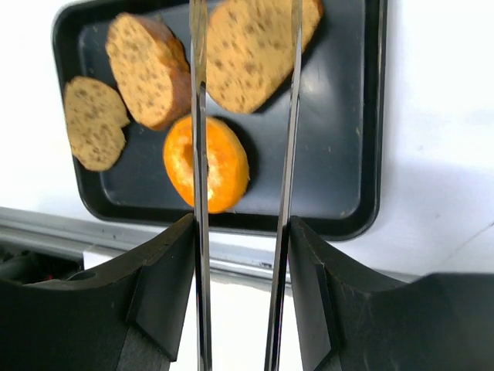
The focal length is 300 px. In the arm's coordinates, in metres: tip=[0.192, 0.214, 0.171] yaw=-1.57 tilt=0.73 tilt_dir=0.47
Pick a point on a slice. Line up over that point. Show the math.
Slice: at (249, 31)
Spot straight below the gripper: (309, 167)
Offset right in the picture: about -0.048 m
Offset up in the picture: about 0.117 m
Picture right, in the arm's axes = (cos(yaw), sin(yaw)) = (cos(-1.57), sin(-1.57)) = (0.001, -1.000)
Picture up, in the arm's axes = (-sin(yaw), cos(yaw)) = (1.000, 0.001)
Move = offset right * picture right + offset up * picture up = -0.048 * (0.001, -1.000) + 0.117 * (1.000, 0.001) = (0.117, 0.048) m
Target = tip + move = (0.192, 0.214) + (0.117, 0.048) = (0.309, 0.262) m
Length of the move = sqrt(0.117^2 + 0.048^2) = 0.126 m
Lined up before the move (within 0.02 m)? 0.126 >= 0.02, so no
